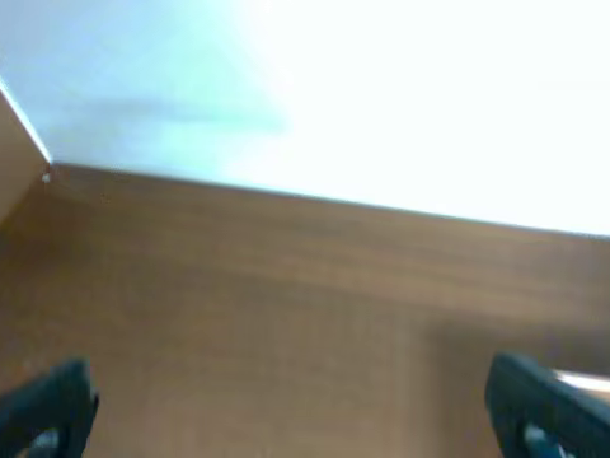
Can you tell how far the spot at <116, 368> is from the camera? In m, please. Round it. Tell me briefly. Looking through the camera, the spot at <116, 368> is about 0.47 meters away.
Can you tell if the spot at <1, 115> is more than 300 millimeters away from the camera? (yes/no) yes
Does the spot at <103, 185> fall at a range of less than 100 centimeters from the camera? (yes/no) yes
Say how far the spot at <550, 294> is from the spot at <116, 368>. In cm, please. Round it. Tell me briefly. The spot at <550, 294> and the spot at <116, 368> are 53 centimeters apart.
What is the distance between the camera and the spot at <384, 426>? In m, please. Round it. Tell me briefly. In this image, the depth of the spot at <384, 426> is roughly 0.43 meters.
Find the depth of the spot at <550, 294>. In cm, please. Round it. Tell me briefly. From the lens, the spot at <550, 294> is about 52 centimeters away.
